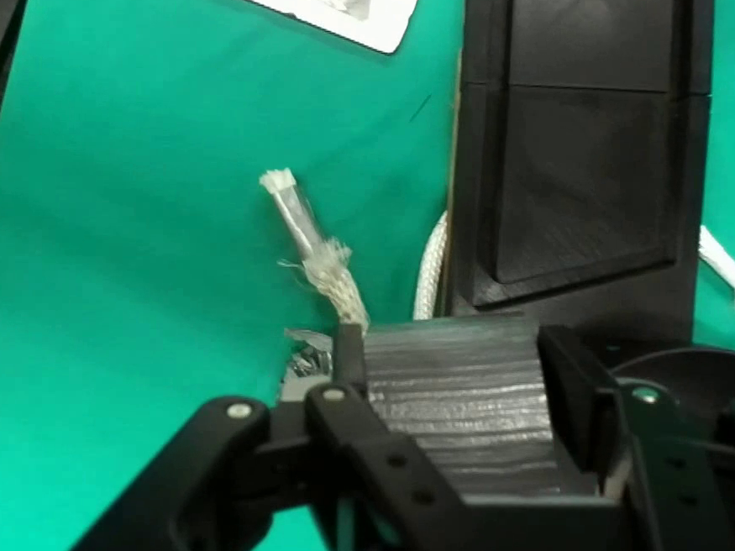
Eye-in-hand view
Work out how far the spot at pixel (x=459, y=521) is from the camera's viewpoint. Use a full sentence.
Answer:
The spot at pixel (x=459, y=521) appears at a camera distance of 82 millimeters.
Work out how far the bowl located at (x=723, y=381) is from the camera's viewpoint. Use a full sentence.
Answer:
The bowl located at (x=723, y=381) appears at a camera distance of 349 millimeters.
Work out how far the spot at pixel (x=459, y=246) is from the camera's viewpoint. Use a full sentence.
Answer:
The spot at pixel (x=459, y=246) appears at a camera distance of 379 millimeters.
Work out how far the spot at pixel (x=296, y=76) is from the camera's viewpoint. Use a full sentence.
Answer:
The spot at pixel (x=296, y=76) appears at a camera distance of 405 millimeters.
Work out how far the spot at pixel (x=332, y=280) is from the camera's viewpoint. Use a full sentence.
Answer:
The spot at pixel (x=332, y=280) appears at a camera distance of 394 millimeters.
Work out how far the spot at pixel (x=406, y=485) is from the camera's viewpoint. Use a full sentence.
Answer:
The spot at pixel (x=406, y=485) appears at a camera distance of 90 millimeters.
